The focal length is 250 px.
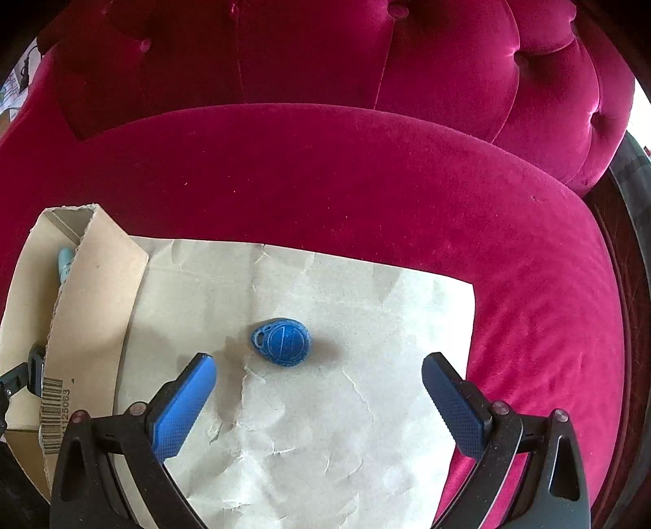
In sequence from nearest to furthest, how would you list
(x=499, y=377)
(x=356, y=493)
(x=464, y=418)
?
(x=464, y=418)
(x=356, y=493)
(x=499, y=377)

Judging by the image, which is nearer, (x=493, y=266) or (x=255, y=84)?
(x=493, y=266)

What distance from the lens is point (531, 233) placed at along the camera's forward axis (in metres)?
0.166

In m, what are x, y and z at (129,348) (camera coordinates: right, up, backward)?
(-0.133, -0.045, -0.135)

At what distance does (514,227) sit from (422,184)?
0.093 m

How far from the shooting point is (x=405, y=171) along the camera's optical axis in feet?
0.595

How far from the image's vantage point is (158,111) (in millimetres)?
252

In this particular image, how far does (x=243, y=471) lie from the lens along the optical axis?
0.113 m

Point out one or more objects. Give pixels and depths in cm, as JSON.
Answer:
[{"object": "blue key fob", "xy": [282, 341], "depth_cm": 13.4}]

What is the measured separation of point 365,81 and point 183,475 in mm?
393

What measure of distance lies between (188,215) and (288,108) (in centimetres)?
15.6

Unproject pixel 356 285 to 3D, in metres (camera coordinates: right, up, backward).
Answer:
(0.021, -0.001, -0.147)

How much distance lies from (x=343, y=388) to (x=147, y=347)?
0.128m

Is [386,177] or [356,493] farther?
[386,177]

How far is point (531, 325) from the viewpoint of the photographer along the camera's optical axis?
0.155m

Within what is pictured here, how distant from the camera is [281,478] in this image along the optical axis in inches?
4.43

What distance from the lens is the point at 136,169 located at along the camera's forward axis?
192mm

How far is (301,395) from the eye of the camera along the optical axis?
0.128 meters
